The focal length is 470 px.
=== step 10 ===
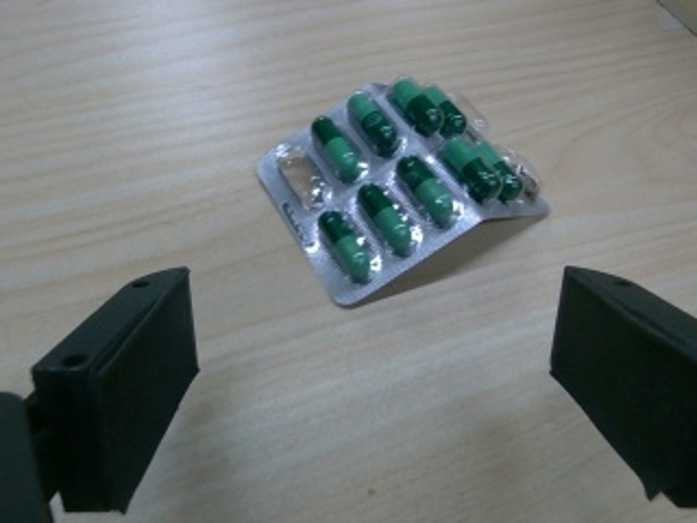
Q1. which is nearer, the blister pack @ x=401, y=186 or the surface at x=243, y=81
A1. The blister pack @ x=401, y=186.

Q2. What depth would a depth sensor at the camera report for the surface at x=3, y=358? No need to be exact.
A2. 108 mm.

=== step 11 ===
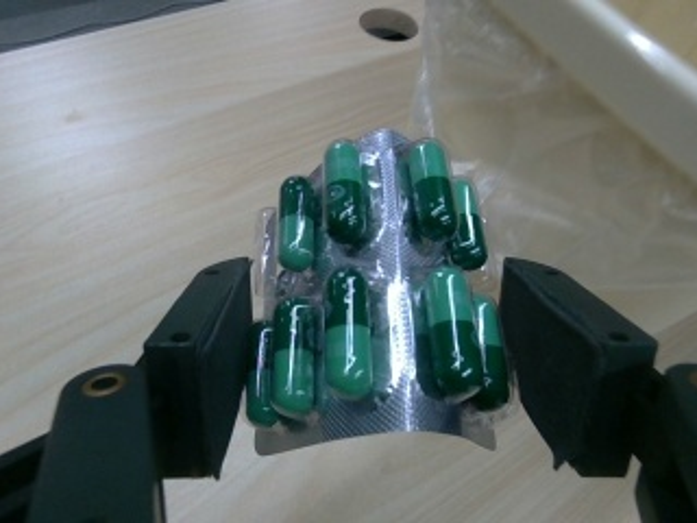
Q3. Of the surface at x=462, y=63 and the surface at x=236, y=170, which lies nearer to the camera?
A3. The surface at x=462, y=63.

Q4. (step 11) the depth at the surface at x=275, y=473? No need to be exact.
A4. 192 mm.

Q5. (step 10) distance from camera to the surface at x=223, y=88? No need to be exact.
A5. 167 mm.

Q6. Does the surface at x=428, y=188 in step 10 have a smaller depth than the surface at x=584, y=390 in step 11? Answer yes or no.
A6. No.

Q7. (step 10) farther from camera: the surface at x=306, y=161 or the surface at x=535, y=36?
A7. The surface at x=535, y=36.

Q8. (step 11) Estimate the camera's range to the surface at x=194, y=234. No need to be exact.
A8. 250 mm.

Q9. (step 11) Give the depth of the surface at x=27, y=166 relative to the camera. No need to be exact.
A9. 261 mm.

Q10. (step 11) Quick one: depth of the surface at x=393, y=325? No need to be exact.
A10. 86 mm.

